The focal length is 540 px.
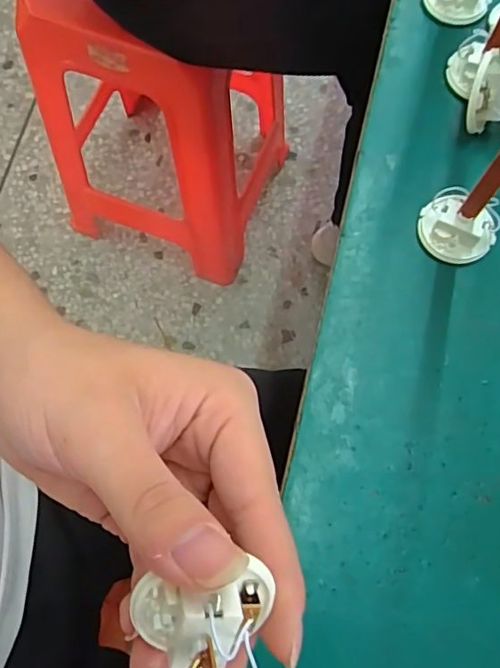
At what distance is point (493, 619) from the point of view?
228 millimetres

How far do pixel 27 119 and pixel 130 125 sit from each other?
0.233m

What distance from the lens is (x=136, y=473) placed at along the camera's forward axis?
5.19 inches

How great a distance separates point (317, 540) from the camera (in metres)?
0.238

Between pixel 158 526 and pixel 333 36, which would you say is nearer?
pixel 158 526

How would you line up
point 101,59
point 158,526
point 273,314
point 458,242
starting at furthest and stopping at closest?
point 273,314 > point 101,59 > point 458,242 > point 158,526

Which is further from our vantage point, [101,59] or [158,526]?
[101,59]

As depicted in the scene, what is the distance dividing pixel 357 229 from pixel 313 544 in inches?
6.54

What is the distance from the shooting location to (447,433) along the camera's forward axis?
0.258 meters

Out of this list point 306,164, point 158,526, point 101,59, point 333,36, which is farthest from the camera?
point 306,164

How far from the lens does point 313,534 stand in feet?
0.786

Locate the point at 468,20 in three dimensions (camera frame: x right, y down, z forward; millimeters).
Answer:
(130, -184, 347)

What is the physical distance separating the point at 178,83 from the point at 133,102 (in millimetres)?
574

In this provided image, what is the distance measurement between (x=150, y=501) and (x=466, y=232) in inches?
8.80

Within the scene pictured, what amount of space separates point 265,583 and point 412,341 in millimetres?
168

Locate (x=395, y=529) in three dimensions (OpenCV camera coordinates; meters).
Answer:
(0.067, 0.091, 0.241)

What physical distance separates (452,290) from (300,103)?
1.124m

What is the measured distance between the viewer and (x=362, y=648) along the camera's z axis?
0.223m

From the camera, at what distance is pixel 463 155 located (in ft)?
1.035

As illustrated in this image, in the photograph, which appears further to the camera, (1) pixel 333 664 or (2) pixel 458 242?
(2) pixel 458 242

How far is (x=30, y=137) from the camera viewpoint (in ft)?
4.073

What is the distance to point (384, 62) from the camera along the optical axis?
0.339 meters

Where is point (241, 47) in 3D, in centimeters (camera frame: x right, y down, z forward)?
(-1.0, -31.0, 62.9)
